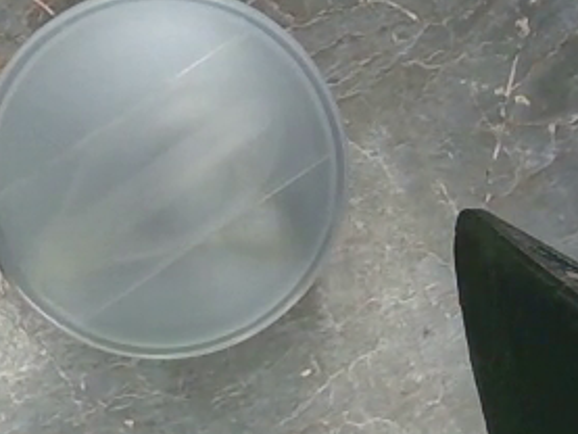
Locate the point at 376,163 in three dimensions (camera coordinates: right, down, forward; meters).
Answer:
(0.023, -0.015, 0.222)

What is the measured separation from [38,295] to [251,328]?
3.9 cm

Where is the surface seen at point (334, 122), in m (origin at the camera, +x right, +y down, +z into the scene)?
(0.008, -0.018, 0.151)

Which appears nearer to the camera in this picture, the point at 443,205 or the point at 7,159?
the point at 7,159

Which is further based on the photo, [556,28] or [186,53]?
[556,28]

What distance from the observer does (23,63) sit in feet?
0.456

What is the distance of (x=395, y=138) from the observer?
222 millimetres

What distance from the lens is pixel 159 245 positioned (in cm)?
14.7

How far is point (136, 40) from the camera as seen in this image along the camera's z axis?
0.141 meters

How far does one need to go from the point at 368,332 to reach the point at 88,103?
4.58 inches

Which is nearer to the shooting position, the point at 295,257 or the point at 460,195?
the point at 295,257

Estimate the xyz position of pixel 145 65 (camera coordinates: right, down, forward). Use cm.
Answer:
(-2.6, -2.7, 14.2)

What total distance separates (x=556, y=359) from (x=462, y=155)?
12.4cm

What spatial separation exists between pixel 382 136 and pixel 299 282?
0.079 meters

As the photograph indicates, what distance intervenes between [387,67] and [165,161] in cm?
9.4

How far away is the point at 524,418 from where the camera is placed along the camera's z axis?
120mm

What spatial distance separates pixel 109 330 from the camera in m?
0.148

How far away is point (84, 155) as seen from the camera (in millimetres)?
142

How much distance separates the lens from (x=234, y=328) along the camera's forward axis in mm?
153

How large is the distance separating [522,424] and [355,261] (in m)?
0.107

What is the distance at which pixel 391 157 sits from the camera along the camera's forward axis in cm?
22.3
